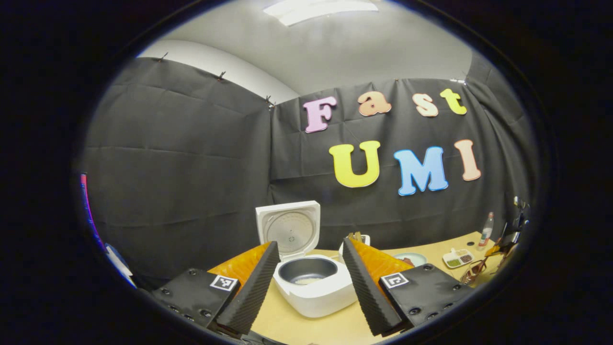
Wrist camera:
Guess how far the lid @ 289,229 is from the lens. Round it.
about 55 cm

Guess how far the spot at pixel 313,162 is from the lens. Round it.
about 113 cm

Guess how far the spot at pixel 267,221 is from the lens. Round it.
about 51 cm

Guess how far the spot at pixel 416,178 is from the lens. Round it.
about 78 cm

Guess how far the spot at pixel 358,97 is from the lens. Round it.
about 104 cm

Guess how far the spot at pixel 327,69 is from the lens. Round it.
about 216 cm

